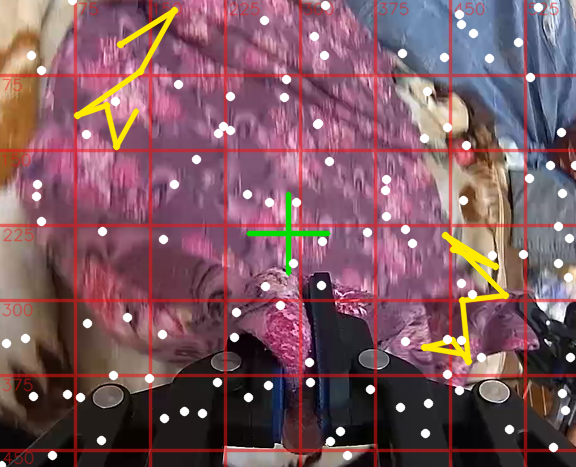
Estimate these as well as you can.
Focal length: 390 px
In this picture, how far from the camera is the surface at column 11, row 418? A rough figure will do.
14 centimetres
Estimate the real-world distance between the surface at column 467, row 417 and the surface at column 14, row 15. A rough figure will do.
30 centimetres
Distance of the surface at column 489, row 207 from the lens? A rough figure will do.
74 centimetres
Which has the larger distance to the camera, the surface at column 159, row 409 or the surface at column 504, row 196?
the surface at column 504, row 196
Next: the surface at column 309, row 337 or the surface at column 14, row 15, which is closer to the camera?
the surface at column 309, row 337
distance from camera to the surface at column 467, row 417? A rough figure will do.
7 centimetres
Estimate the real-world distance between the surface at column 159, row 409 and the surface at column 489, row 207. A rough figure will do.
81 centimetres
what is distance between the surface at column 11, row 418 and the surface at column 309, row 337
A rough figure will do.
16 centimetres
